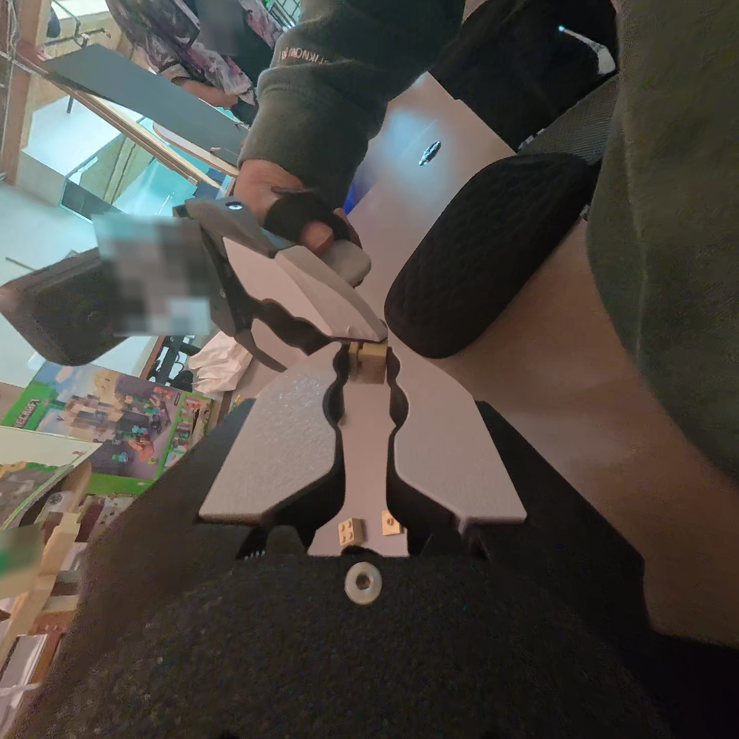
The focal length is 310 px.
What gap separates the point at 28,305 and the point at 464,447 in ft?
0.626

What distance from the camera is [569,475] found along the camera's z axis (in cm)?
16.1

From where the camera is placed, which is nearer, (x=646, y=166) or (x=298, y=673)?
(x=298, y=673)

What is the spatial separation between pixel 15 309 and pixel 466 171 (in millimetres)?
378

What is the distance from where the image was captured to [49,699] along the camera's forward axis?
1.59 inches

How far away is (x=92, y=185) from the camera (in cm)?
491.7

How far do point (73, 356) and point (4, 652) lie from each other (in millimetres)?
356

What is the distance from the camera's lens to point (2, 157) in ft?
13.854

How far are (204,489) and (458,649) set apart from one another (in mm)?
55

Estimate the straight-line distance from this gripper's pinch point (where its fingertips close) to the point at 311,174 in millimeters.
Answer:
137

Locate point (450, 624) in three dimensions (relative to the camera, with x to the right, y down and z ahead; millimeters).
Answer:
(12, 37, 45)

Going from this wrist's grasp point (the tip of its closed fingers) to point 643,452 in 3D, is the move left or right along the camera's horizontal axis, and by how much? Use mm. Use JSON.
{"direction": "right", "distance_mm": 129}

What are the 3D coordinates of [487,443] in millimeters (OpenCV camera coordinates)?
(30, 19, 80)

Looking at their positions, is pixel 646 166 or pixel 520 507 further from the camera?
pixel 646 166

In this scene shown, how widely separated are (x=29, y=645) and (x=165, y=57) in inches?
91.18

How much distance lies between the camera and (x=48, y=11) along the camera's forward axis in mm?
3391

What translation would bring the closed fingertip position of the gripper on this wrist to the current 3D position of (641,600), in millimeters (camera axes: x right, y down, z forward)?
(48, 48, -91)

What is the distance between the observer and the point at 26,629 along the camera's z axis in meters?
0.221

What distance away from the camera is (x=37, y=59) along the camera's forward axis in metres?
3.559

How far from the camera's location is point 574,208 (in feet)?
0.704

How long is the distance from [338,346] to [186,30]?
1.867 metres

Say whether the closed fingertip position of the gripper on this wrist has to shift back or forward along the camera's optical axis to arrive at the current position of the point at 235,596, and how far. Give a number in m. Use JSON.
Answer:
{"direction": "back", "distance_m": 0.097}

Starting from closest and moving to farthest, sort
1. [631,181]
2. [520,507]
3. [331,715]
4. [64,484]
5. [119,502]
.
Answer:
[331,715], [520,507], [631,181], [119,502], [64,484]

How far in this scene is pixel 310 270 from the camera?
129 mm

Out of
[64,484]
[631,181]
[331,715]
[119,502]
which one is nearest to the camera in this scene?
[331,715]

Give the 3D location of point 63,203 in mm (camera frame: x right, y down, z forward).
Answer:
(-4844, -2622, 4906)
